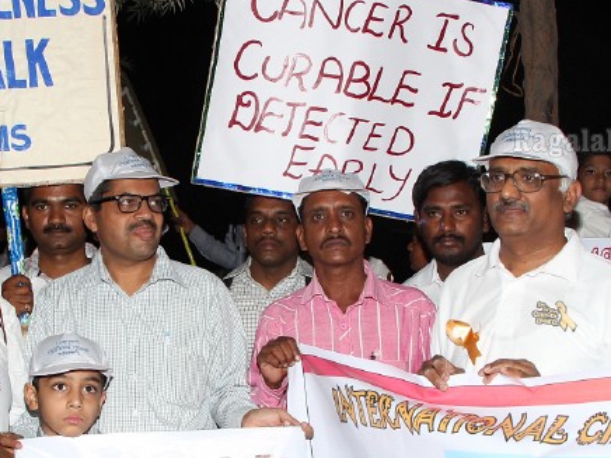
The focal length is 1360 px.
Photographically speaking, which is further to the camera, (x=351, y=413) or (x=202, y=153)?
(x=202, y=153)

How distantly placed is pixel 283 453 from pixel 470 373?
0.73m

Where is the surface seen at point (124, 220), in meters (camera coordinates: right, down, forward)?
(-0.70, -0.03, 5.27)

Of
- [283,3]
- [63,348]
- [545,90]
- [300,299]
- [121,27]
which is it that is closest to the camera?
[63,348]

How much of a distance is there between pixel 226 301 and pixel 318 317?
0.48 meters

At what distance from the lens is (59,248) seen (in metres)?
6.19

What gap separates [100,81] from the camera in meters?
6.04

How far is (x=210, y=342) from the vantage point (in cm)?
524

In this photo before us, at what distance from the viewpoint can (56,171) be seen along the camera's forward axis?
5930 mm

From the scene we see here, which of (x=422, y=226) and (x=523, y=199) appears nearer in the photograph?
(x=523, y=199)

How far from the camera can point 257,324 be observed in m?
6.38

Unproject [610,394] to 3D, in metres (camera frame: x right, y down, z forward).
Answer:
(0.87, 0.47, 3.91)

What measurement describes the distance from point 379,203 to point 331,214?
40.1 inches

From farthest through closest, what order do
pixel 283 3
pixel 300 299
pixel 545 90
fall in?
pixel 545 90 > pixel 283 3 > pixel 300 299

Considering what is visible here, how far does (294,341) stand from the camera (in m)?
5.19

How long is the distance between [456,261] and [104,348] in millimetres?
1978

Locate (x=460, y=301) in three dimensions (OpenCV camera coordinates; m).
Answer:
(0.59, 0.28, 5.23)

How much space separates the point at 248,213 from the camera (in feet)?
22.1

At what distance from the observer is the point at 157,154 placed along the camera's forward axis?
30.2 feet

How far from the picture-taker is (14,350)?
203 inches

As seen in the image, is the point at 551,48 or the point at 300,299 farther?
the point at 551,48

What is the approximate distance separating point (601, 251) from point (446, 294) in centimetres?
213

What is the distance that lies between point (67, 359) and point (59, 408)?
18 cm
